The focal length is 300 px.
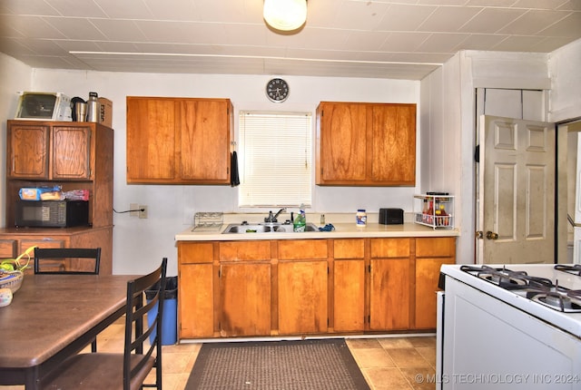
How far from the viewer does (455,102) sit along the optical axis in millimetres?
2846

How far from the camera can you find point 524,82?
2.79 m

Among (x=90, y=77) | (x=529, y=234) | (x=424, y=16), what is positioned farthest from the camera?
(x=90, y=77)

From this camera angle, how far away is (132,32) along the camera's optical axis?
2.44m

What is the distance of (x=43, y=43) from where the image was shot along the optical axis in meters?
2.64

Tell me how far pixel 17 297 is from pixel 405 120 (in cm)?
323

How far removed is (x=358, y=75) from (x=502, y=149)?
5.30ft

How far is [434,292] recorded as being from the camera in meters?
2.75

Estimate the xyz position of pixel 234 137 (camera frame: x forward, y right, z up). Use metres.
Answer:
(3.32, -0.62, 0.64)

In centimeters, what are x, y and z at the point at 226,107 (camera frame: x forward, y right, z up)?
(294, -62, 85)

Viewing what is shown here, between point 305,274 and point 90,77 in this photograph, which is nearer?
point 305,274

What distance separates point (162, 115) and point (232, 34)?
1.02 m

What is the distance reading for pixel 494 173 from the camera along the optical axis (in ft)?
8.36

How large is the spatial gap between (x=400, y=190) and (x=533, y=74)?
5.25 ft

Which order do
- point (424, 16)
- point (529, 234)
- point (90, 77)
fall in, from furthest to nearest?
point (90, 77), point (529, 234), point (424, 16)

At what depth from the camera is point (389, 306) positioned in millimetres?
2730

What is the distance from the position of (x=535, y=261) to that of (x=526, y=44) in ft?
6.31

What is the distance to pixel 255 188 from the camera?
3375 millimetres

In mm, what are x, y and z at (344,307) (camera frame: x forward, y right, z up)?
(2691, 483, -1003)

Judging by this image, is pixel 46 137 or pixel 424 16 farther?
pixel 46 137

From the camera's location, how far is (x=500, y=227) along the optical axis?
8.52ft

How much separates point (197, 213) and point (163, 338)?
3.92 ft
